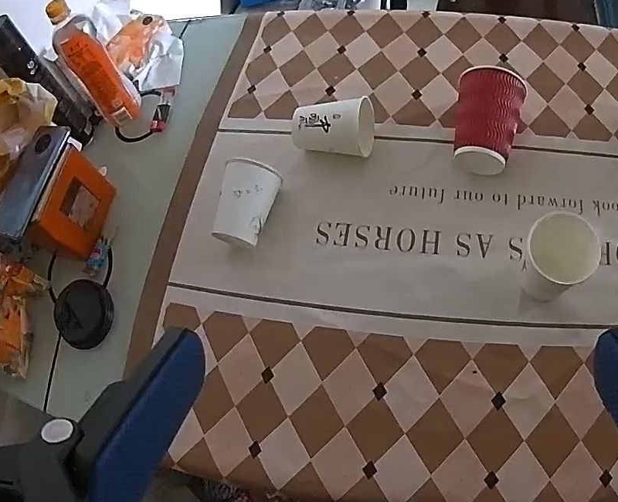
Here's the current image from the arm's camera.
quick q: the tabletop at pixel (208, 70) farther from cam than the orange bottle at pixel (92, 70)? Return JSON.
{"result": true}
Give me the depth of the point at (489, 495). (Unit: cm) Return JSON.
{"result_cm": 40.3}
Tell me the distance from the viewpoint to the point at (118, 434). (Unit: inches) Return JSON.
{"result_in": 3.3}
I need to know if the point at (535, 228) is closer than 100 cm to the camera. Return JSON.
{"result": true}
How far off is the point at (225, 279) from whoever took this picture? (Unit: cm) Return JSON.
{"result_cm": 55.8}
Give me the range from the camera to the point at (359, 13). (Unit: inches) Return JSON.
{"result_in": 27.3}
